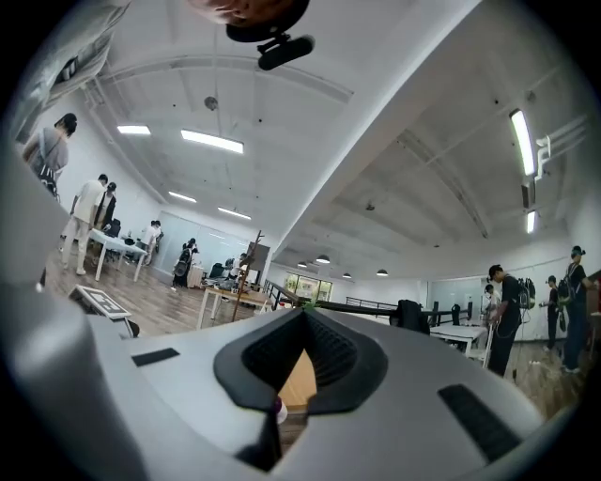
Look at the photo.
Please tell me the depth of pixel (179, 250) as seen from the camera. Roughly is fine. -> about 4.5 m
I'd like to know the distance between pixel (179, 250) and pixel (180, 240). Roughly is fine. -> about 0.4 m
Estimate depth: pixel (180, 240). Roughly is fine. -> about 4.6 m
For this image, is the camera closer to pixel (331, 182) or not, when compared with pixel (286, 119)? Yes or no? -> yes
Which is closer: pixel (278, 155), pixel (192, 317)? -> pixel (192, 317)
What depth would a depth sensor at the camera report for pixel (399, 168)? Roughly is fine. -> about 2.3 m
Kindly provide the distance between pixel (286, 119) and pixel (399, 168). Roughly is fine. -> about 2.3 m
